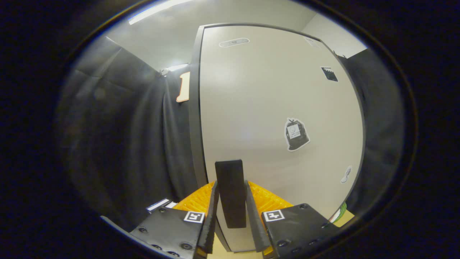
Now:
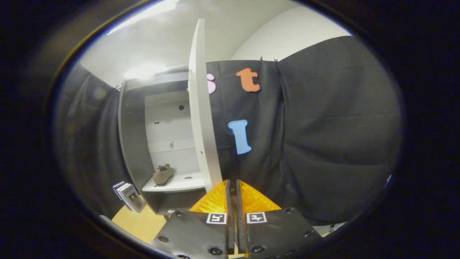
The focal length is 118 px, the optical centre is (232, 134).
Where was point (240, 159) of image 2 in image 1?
hidden
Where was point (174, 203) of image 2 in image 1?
hidden
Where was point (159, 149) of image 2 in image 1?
hidden
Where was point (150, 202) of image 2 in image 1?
hidden
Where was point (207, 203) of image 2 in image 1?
on the gripper
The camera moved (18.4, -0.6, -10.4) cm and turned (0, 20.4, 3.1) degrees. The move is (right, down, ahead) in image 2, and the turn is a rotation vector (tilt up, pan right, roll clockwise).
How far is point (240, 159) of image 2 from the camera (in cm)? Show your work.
Same point in image 1: hidden, so can't triangulate
Depth: about 91.7 cm
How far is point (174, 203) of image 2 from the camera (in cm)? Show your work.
Same point in image 1: hidden, so can't triangulate
Depth: about 51.0 cm
